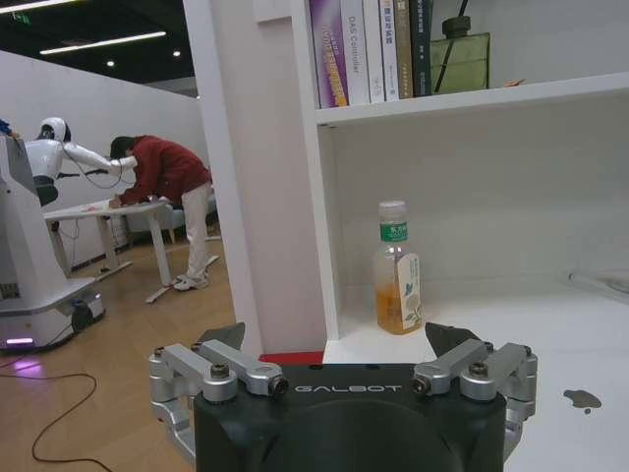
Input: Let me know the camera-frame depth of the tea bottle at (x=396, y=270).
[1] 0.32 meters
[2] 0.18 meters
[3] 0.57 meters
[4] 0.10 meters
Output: 3
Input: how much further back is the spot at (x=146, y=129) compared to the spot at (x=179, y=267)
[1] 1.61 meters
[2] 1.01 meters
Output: 1
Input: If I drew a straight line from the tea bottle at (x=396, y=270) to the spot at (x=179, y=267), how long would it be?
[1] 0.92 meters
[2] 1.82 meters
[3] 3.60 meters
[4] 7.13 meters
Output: 3
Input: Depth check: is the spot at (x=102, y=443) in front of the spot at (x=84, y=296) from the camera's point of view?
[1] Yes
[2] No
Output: 1
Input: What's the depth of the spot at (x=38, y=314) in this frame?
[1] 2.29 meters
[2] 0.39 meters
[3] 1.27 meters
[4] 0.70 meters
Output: 1
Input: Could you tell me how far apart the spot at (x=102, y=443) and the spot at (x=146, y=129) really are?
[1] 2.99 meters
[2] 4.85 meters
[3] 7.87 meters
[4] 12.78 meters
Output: 2
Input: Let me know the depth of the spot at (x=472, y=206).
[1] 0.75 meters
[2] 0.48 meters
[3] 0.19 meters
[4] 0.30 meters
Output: 1
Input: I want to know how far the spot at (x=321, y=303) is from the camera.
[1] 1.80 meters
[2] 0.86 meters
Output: 2
